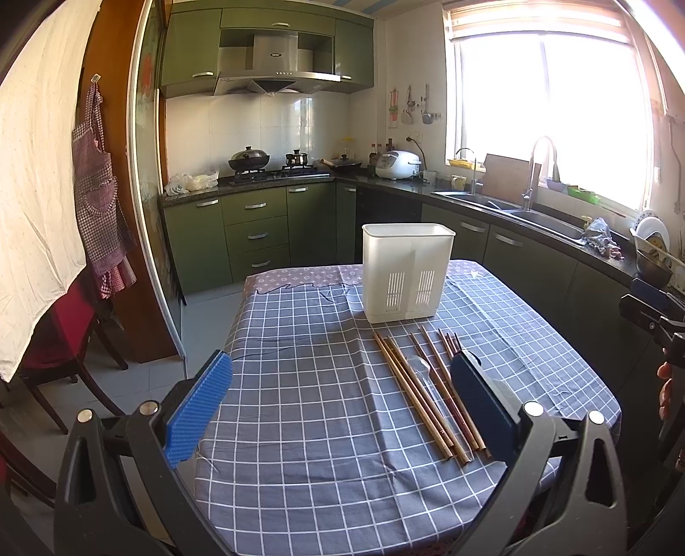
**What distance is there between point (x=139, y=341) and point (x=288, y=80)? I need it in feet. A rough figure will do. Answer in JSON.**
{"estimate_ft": 7}

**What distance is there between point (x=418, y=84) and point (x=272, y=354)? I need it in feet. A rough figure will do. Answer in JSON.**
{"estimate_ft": 7}

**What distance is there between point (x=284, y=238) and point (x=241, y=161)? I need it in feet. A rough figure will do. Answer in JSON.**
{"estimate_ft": 2}

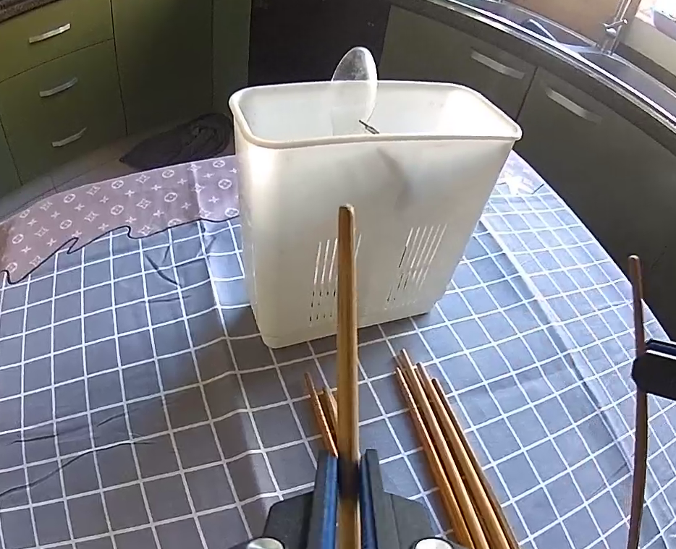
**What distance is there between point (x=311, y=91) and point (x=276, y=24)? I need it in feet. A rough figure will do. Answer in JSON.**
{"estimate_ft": 4}

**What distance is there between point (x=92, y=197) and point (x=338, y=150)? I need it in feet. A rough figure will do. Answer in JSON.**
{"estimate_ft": 1}

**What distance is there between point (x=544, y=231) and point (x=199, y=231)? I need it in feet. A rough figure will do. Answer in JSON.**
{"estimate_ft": 1}

